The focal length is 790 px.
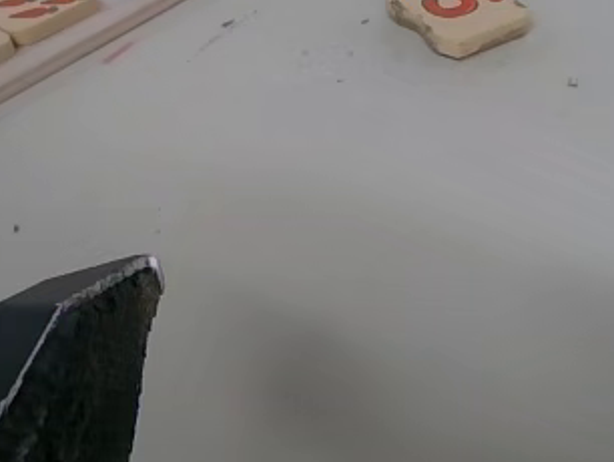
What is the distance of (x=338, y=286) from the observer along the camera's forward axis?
14.7cm

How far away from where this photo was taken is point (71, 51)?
0.22 metres

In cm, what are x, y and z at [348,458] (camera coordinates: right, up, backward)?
(0.6, -3.5, -12.1)

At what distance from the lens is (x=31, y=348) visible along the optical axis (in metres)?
0.07

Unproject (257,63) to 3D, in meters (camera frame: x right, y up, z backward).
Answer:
(-0.013, 0.044, -0.207)

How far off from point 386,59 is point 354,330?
0.09 metres

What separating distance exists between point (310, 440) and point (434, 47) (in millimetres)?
115

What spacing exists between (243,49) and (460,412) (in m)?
0.12

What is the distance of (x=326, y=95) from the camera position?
0.19m

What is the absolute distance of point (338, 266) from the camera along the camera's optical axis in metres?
0.15

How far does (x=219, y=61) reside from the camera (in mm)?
209

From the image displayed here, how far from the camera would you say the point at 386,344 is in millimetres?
136

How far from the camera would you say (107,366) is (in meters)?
0.08

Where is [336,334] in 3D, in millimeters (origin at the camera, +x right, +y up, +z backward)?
(5, -18, -139)

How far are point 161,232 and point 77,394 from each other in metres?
0.09

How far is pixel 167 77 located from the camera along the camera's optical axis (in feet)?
0.68

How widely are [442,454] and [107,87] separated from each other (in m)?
0.13
